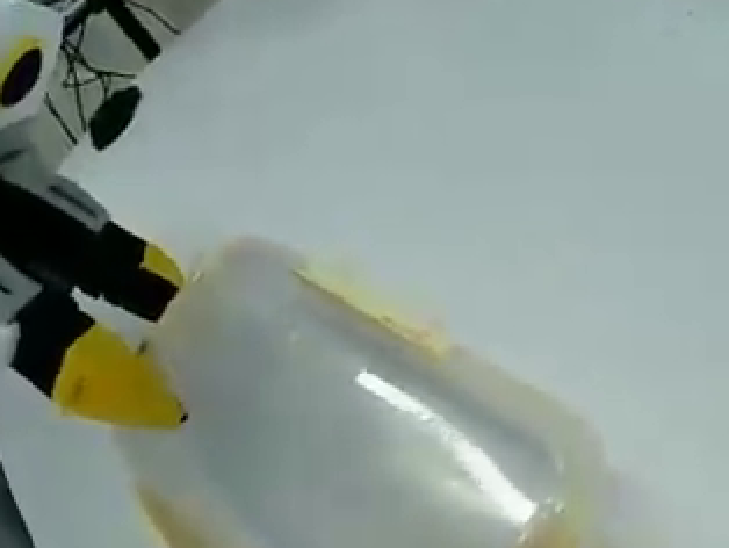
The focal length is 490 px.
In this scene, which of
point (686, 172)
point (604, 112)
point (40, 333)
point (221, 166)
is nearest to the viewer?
point (40, 333)

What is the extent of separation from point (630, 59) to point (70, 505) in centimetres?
49.4

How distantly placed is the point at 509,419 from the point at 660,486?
0.070 metres

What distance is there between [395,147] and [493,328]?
0.144 metres

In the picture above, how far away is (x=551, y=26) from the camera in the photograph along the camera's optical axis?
323mm

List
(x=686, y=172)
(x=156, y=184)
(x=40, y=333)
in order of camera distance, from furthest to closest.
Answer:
(x=156, y=184) > (x=686, y=172) > (x=40, y=333)

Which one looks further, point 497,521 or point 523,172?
point 523,172

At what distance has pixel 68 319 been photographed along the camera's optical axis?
143 mm

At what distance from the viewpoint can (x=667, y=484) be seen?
0.496 ft

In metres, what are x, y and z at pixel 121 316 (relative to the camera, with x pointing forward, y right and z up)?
(0.334, -0.183, -0.027)

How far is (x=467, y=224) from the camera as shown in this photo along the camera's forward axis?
25.3 centimetres

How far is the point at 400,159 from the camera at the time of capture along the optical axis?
29.9cm

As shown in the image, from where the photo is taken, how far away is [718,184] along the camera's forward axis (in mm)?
206

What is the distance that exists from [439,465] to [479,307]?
0.085m

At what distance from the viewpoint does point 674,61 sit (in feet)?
0.860

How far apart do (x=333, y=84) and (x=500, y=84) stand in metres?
0.139

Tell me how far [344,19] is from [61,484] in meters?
0.472

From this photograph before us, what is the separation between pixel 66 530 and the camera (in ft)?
0.865

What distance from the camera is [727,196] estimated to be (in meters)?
0.201

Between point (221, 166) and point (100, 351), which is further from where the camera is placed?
point (221, 166)

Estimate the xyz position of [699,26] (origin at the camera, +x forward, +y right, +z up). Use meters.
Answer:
(0.273, 0.240, 0.201)

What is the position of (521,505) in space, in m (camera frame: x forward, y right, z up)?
(0.152, 0.054, -0.082)

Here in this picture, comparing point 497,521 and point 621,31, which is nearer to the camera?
point 497,521
